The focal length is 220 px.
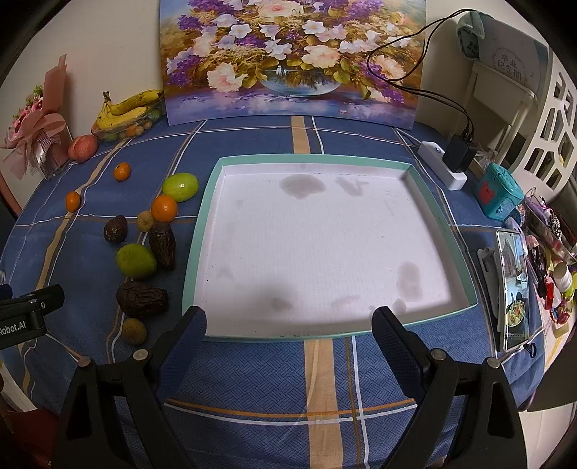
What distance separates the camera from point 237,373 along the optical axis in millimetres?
163

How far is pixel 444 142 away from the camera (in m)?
0.432

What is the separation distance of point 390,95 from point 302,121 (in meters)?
0.219

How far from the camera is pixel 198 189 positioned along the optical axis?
11.12 inches

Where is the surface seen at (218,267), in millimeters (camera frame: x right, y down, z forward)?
(-70, 20, 218)

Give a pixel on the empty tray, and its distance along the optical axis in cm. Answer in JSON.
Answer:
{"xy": [438, 220], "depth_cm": 24.0}

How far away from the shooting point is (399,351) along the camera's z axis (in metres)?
0.074

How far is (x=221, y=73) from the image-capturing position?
342mm

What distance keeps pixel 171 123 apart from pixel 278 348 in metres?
0.515

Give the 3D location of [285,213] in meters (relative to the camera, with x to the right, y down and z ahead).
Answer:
(-0.002, -0.040, 0.258)

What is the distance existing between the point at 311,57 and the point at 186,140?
303 millimetres

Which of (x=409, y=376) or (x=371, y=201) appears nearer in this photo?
(x=409, y=376)

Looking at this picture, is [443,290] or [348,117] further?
[348,117]

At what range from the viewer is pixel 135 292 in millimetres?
172

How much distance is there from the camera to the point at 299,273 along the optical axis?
0.711 feet

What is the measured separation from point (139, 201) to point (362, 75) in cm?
48.6

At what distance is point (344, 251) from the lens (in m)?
0.231

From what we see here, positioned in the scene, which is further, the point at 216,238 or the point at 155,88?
the point at 155,88
